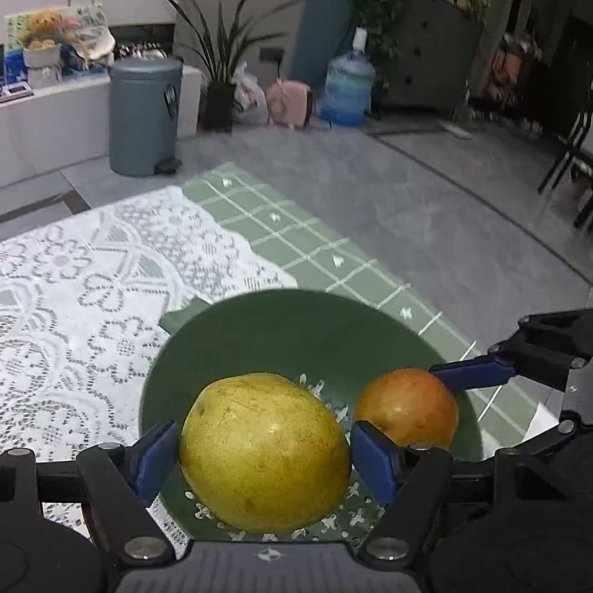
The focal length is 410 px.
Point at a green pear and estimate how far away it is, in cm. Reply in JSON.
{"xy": [264, 453], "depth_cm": 12.5}
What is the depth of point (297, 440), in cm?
12.8
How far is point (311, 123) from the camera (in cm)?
201.6
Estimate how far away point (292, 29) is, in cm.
179.5
